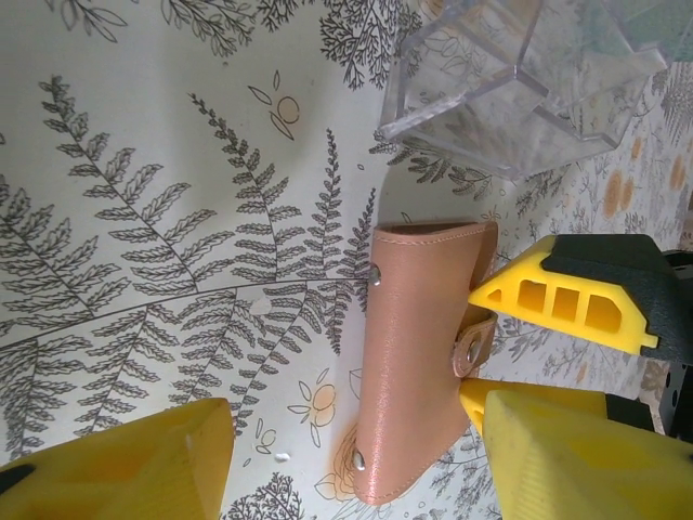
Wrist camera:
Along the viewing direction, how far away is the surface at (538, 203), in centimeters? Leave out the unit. 24.6
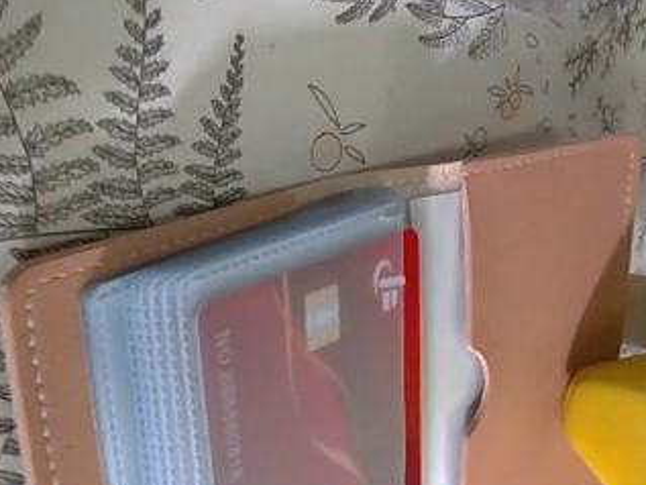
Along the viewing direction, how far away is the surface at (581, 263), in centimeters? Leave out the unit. 19.9
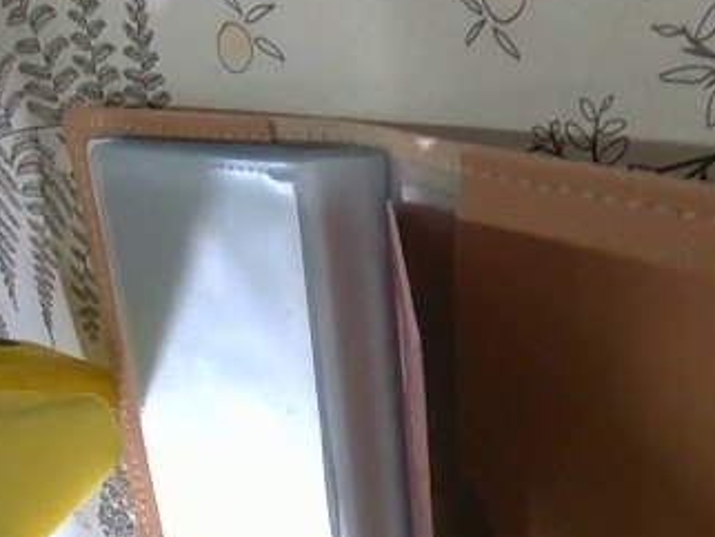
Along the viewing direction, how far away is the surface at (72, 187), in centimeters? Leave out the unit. 19.2
